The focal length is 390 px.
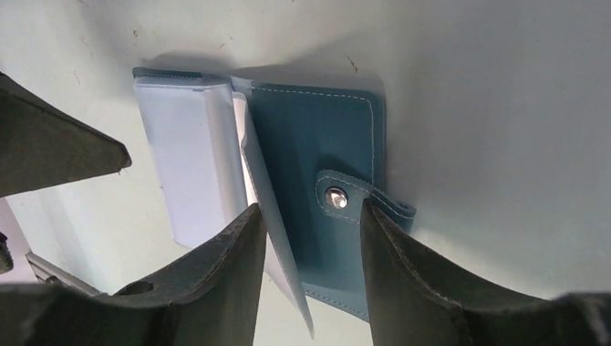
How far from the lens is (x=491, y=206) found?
12.4 centimetres

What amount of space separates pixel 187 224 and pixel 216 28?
10.8cm

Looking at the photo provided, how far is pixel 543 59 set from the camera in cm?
9.9

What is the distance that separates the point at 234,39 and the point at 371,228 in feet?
0.339

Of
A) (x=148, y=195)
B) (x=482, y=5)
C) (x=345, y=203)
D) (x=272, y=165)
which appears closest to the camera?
(x=482, y=5)

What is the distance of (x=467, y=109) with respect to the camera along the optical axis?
4.61 inches

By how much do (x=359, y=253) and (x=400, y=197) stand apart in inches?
1.38

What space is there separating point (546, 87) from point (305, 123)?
86 mm

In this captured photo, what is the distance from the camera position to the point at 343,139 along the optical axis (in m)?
0.150

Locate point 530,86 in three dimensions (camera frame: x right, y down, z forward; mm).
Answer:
(61, -23, 104)

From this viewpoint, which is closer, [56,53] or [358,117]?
[358,117]

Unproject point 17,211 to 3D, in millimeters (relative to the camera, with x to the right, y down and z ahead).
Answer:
(-456, 61, 631)

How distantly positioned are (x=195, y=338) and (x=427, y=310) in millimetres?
37

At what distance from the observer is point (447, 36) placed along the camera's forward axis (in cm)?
11.3

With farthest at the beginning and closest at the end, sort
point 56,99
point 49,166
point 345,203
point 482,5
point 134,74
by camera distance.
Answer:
point 56,99
point 134,74
point 49,166
point 345,203
point 482,5

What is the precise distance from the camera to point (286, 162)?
17.3 centimetres

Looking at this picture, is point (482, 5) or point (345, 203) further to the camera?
point (345, 203)

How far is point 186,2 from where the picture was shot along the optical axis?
182 millimetres

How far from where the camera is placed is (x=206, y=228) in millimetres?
213

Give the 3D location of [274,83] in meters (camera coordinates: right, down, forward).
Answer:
(-0.013, -0.037, 0.165)

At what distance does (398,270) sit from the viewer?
8.5 centimetres

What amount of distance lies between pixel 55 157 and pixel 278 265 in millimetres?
127
